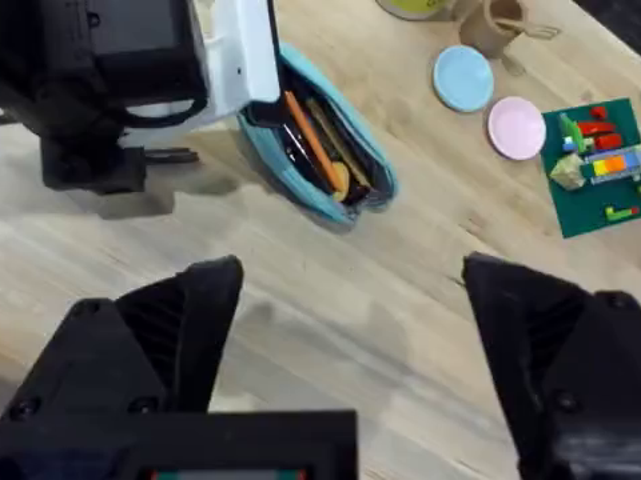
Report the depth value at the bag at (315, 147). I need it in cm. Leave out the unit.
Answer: 49.9
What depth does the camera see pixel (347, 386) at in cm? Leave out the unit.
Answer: 52.1
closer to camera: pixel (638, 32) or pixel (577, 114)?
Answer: pixel (577, 114)
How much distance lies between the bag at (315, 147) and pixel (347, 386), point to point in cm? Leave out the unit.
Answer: 25.4
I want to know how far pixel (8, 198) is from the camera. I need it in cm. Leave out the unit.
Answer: 47.3
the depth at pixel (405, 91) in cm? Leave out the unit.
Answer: 56.8
